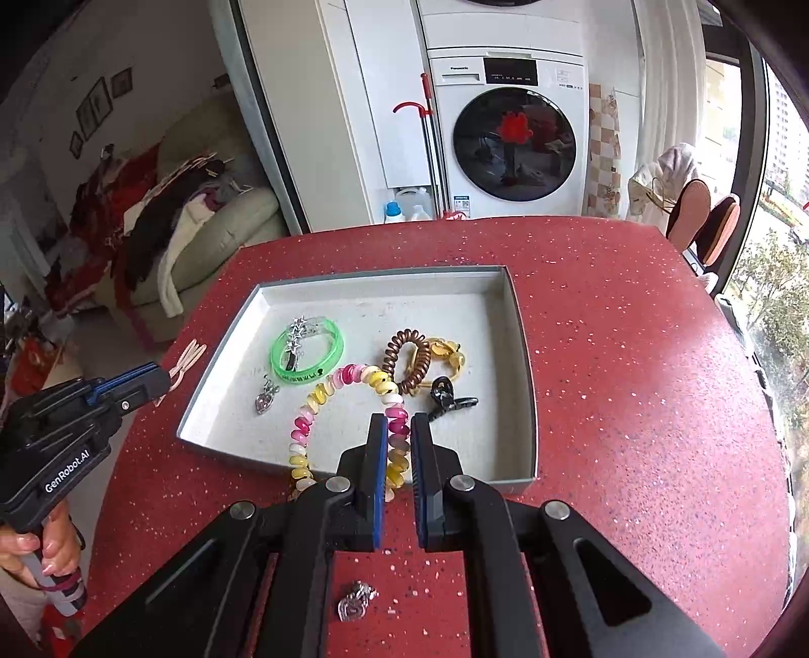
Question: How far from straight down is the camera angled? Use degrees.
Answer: 45°

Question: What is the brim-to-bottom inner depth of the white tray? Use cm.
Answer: 2.7 cm

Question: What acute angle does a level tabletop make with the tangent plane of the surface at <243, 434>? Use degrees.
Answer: 2°

